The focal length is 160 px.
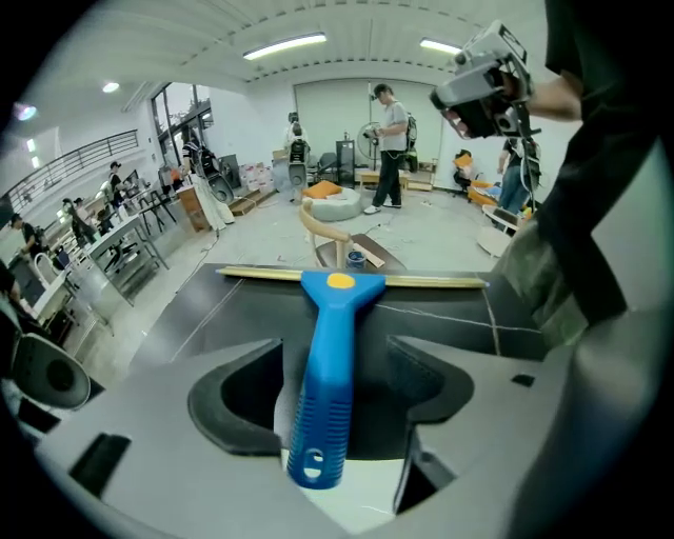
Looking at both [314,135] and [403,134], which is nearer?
[403,134]

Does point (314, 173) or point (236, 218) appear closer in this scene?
point (236, 218)

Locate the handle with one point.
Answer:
(321, 380)

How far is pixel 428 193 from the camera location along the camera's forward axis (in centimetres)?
282.6

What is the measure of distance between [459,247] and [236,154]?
16.972 feet

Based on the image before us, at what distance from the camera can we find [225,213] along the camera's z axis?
81.81 inches

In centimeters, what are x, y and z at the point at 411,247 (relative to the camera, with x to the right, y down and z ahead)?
(75.2, -15.5, 145.9)

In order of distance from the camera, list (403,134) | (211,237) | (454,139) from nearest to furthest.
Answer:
(403,134) → (211,237) → (454,139)

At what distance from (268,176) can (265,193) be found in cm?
41.3

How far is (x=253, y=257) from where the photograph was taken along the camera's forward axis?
150.7 centimetres

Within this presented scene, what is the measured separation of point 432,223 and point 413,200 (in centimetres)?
88.5

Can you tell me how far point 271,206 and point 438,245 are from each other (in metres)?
2.603

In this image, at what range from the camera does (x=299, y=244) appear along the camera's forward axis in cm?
162.4

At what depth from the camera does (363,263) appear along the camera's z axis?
2.251 feet

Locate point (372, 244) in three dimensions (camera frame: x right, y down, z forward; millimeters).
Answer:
(203, -102, 834)

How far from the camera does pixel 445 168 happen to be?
8.893ft

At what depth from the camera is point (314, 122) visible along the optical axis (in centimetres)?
286.9

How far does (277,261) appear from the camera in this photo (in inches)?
56.30
